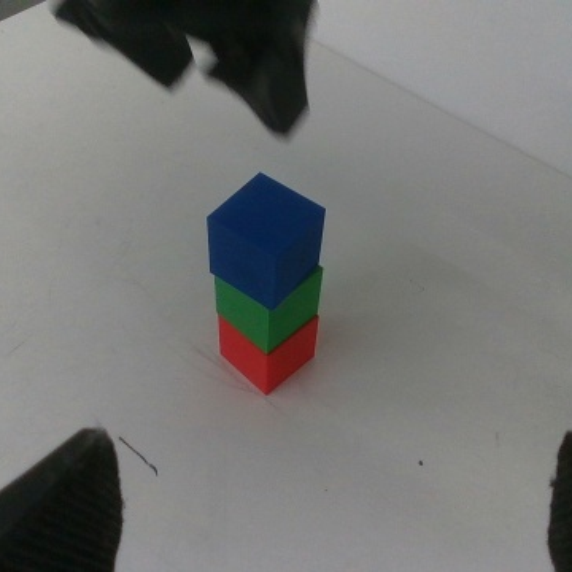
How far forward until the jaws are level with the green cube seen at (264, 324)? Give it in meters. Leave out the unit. 0.315
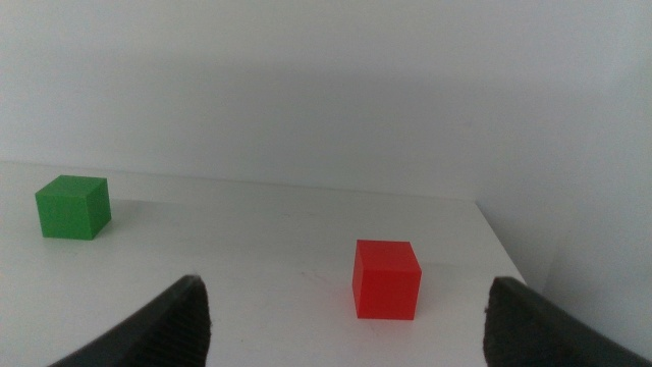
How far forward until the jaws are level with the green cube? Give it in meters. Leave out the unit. 0.329
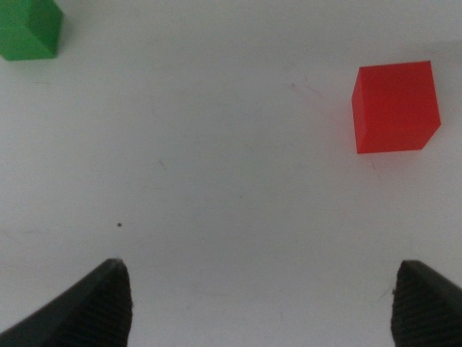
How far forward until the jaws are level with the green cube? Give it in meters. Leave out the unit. 0.282
